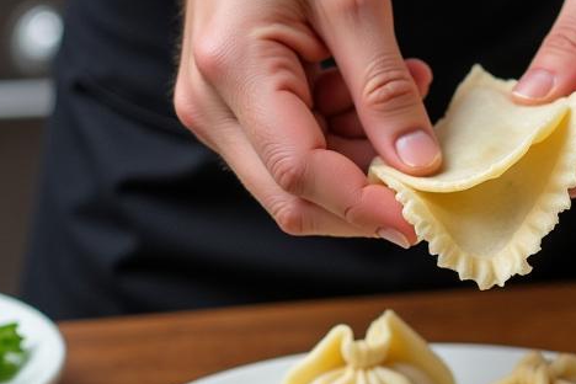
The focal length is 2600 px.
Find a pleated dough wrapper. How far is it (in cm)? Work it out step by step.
Position in the image: (494, 177)
Edge pixels: (438, 264), (575, 92)
Size in pixels = sqrt((575 - 438)^2 + (264 - 92)^2) = 220 px
Real size: about 7.9 cm
Depth = focal length * real size / size in pixels = 2600 * 7.9 / 220 = 93.4 cm
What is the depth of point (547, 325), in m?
1.169
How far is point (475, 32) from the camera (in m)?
1.221
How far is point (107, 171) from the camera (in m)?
1.273
